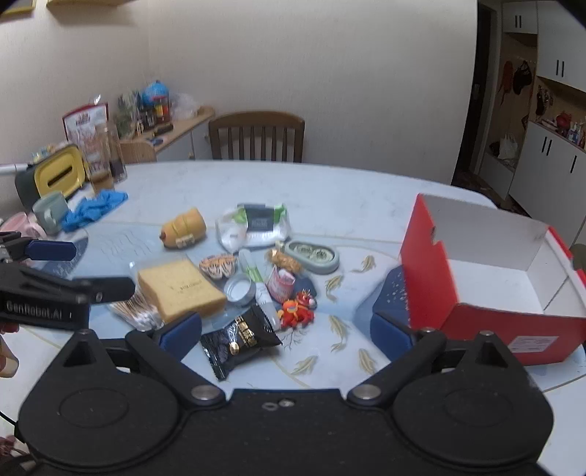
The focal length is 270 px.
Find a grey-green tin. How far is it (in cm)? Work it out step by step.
Location: (311, 255)
Opposite edges: (283, 252), (339, 264)
Apparent span = √((339 − 283)² + (264 − 252)²) = 57 px
Real span ≈ 8.2 cm
Depth = focal length × real span ÷ apparent span = 270 × 8.2 ÷ 57 = 38.8 cm
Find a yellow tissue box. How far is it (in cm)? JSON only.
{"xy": [59, 175], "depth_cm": 51.4}
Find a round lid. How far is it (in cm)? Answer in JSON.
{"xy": [240, 289], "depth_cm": 32.8}
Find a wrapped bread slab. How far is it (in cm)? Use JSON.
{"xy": [181, 289], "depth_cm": 30.8}
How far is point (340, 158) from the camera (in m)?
1.296
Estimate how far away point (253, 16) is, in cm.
88.2
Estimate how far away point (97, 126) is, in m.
0.535
